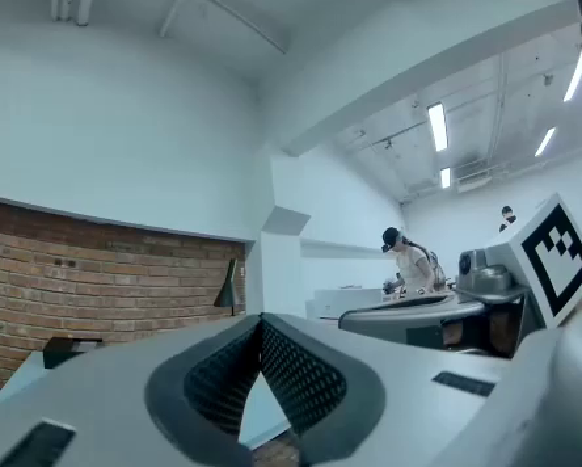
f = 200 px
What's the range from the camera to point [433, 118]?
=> 2.10 metres
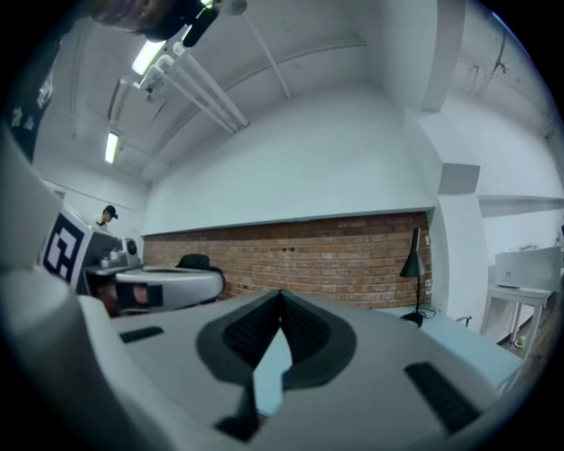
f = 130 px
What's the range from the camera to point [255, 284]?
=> 1.07 metres
